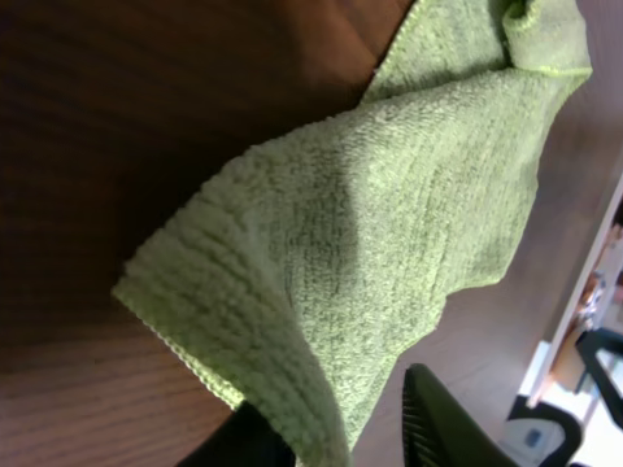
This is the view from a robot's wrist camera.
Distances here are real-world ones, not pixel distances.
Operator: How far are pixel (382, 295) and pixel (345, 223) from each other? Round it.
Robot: 4 cm
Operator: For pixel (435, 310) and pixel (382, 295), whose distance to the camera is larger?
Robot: Pixel (435, 310)
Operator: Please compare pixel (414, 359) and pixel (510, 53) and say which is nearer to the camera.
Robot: Pixel (510, 53)
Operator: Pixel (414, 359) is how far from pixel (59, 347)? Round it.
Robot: 21 cm
